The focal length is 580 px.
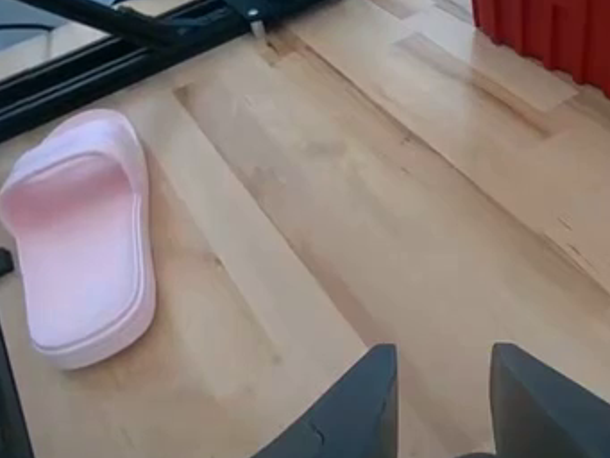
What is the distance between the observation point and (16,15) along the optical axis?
747mm

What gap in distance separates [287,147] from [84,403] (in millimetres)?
248

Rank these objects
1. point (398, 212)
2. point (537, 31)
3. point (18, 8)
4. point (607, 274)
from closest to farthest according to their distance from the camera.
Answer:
point (607, 274), point (398, 212), point (537, 31), point (18, 8)

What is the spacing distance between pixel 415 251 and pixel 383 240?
2.6 centimetres

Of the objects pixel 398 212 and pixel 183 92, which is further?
pixel 183 92

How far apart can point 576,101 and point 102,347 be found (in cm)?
40.0

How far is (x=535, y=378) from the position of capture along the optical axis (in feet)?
0.272

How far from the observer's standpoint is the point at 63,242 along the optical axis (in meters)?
0.438

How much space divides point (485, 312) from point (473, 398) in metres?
0.059

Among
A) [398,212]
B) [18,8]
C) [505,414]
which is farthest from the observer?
[18,8]

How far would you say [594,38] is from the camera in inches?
16.88

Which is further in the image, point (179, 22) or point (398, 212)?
point (179, 22)

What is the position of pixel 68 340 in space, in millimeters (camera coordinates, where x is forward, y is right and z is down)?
(376, -142, 69)

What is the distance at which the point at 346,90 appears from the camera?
53.4cm

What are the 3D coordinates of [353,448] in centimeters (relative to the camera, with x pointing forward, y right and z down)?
(6.4, 0.6, 2.5)

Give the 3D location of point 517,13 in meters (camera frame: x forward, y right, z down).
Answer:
(0.487, 0.185, -0.187)

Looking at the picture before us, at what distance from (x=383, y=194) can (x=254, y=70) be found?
8.94 inches

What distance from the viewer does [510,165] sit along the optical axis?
0.424 m

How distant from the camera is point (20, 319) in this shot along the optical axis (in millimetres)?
440

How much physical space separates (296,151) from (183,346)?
0.191 metres

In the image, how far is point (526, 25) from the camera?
0.488 m

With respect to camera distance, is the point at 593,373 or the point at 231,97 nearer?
the point at 593,373

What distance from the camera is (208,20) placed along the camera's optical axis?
0.631 m
